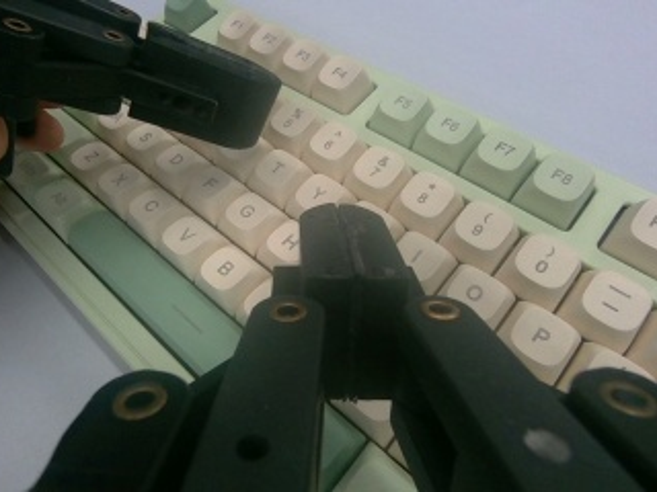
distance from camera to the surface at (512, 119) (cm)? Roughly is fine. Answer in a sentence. Seen from the camera, the surface at (512, 119) lies at a depth of 20 centimetres.
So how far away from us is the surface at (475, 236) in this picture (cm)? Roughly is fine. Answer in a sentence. The camera is separated from the surface at (475, 236) by 13 centimetres.
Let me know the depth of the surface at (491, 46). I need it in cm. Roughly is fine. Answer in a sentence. The distance between the lens and the surface at (491, 46) is 23 centimetres.
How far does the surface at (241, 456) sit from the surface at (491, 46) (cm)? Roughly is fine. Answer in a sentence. The straight-line distance between the surface at (491, 46) and the surface at (241, 456) is 24 centimetres.
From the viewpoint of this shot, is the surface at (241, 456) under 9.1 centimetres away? Yes
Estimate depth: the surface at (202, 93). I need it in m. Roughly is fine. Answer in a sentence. From where the picture was taken, the surface at (202, 93) is about 0.12 metres away.
